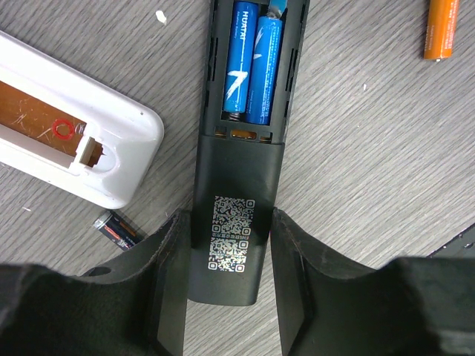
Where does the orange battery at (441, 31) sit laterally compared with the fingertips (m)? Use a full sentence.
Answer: The arm's lateral step to align the jaws with the orange battery at (441, 31) is 0.091 metres to the right.
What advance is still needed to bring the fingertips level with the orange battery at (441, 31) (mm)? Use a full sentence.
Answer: Projected onto the approach axis, the distance from the fingertips to the orange battery at (441, 31) comes to 46 millimetres.
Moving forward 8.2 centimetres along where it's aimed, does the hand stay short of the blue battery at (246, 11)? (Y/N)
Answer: N
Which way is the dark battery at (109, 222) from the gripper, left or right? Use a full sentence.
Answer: Measured against the claw, the dark battery at (109, 222) lies left.
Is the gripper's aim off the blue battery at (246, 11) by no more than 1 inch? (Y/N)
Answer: N
